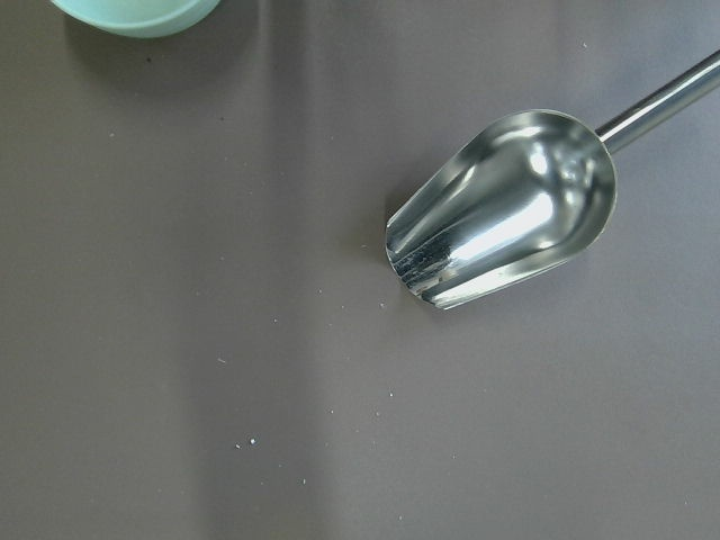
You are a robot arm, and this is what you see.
1. In this picture, how far from the camera is the point at (390, 347) in centimeters? Just the number.
36.1
2. Quick check: how far is the point at (484, 28) from the point at (545, 264) in centimeters? Just the number.
16.6
3. From where this photo was taken, how far away is the metal scoop at pixel (507, 207) in centimeters? Just the number. Write 'not visible' for anything that's not in the picture.
33.7
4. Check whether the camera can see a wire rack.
no
5. Work out how far the tape at pixel (77, 312) is from the camera's viewpoint. I need it in centimeters. Just the number. Write 'not visible' for anything that's not in the picture.
not visible
